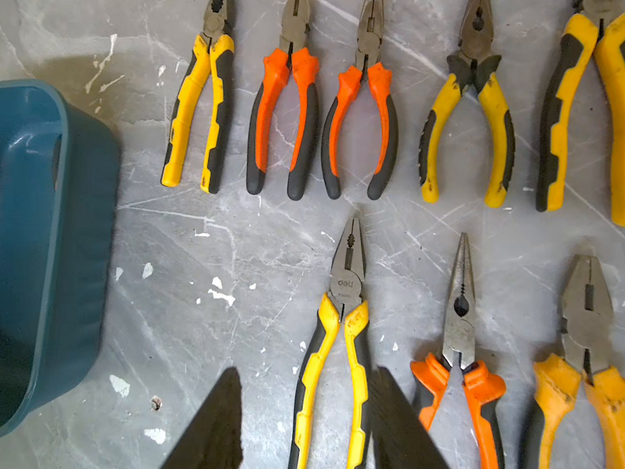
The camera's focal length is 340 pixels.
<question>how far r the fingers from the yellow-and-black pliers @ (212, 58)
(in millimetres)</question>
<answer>approx. 255 mm</answer>
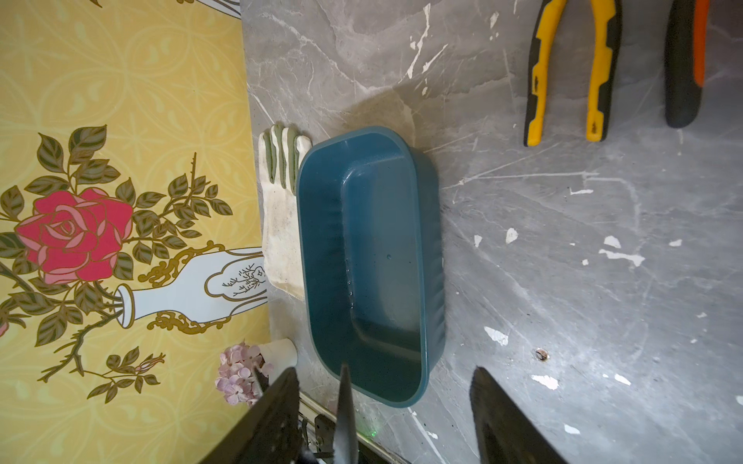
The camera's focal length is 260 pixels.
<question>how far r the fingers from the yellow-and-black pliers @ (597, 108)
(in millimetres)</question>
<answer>approx. 205 mm</answer>
